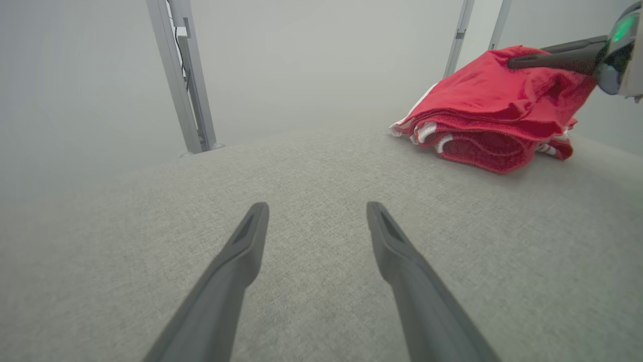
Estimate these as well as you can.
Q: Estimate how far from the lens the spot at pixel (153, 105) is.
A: 48.1 centimeters
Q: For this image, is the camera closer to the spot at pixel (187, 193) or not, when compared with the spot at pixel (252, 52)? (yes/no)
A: yes
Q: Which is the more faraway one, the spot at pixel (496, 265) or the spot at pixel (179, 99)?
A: the spot at pixel (179, 99)
